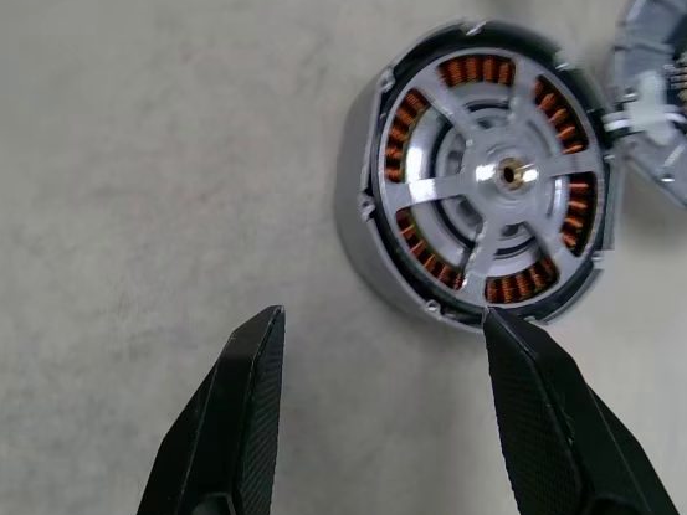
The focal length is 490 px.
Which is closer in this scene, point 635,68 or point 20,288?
point 20,288

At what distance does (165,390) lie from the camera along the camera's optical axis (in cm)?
11.1

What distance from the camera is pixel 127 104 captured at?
0.115 meters

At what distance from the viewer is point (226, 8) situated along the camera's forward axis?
12.7 cm

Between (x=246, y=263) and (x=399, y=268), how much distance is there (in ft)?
0.126

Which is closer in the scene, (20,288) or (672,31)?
(20,288)

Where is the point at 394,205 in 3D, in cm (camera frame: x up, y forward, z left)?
(1.3, 12.2, -1.3)

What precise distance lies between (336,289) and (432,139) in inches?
1.85

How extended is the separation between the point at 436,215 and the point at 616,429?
0.229 ft

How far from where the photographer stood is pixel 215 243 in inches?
4.71

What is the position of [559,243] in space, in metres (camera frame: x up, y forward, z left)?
(0.004, 0.139, -0.061)

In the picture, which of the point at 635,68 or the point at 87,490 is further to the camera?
the point at 635,68

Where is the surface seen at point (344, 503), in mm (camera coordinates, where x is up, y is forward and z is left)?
(-60, 119, 0)

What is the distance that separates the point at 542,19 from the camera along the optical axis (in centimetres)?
16.7

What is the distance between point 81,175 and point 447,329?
0.102 metres

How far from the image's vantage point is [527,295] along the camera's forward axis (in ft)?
0.440

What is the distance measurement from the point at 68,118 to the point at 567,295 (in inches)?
5.42

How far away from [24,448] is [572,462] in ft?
0.340

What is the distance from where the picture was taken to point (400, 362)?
13.2 cm

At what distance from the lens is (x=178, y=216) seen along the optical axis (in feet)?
0.383

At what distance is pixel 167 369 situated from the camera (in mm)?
112
